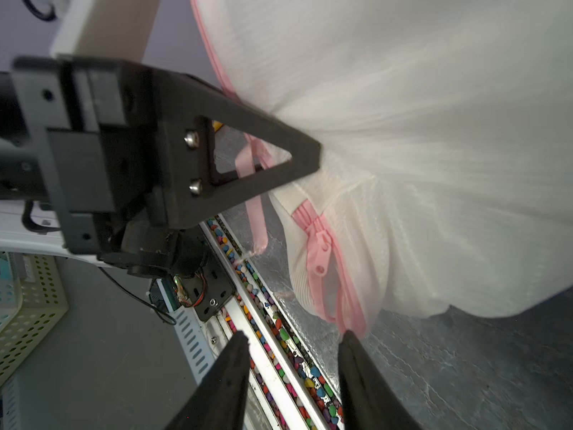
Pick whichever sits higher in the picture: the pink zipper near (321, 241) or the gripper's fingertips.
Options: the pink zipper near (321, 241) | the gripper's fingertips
the pink zipper near (321, 241)

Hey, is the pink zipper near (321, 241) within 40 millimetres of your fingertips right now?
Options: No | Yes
No

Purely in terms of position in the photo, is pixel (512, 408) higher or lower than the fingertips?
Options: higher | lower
lower

